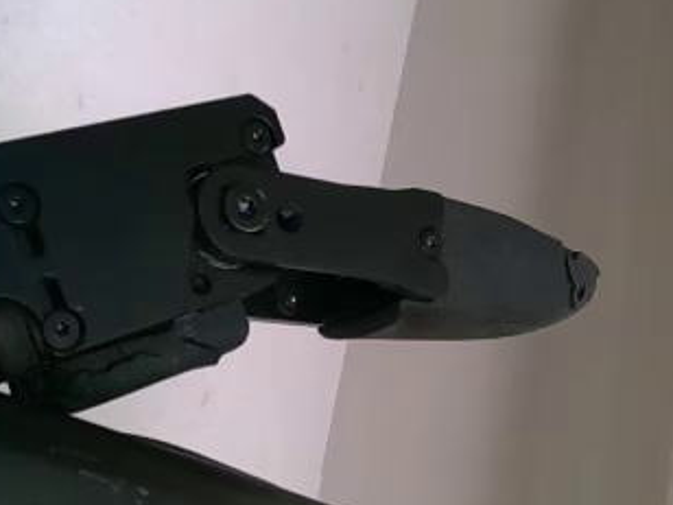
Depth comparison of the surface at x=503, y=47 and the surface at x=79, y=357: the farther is the surface at x=503, y=47.
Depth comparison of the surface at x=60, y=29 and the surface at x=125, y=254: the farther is the surface at x=60, y=29.
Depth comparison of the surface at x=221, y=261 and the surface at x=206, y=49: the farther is the surface at x=206, y=49.
